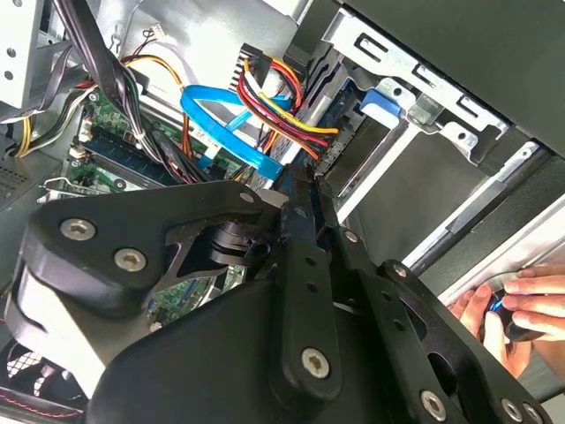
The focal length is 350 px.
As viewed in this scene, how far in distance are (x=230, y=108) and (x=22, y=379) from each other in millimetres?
304

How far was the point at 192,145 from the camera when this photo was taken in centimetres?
27.7

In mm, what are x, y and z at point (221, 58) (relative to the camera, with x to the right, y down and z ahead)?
(-49, -125, 287)

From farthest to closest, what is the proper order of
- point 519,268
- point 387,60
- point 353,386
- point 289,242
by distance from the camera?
point 519,268, point 387,60, point 289,242, point 353,386

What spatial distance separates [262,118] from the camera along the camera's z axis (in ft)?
0.522

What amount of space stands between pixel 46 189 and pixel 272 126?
0.863ft

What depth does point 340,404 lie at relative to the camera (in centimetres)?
6.4

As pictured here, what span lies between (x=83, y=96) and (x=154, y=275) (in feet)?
0.893

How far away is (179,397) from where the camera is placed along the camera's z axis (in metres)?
0.054

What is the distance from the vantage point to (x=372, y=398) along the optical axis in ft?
0.224

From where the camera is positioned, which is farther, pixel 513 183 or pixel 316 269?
pixel 513 183

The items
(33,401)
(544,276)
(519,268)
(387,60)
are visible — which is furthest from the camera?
(519,268)

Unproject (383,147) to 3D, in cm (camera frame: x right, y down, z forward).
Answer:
(4.7, -2.9, 16.1)

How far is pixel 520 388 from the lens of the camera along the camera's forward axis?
0.284 feet

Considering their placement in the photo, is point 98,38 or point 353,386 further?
point 98,38

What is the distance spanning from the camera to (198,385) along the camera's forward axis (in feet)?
0.186

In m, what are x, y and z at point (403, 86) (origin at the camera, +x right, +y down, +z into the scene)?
(0.049, -0.050, 0.140)

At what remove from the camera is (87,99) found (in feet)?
0.958

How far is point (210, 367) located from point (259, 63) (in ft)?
0.450

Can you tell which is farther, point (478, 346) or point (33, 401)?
point (33, 401)

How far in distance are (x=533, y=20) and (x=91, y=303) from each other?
151mm

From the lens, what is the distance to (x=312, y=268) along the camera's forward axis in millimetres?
87

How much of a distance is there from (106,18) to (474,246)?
25.3cm
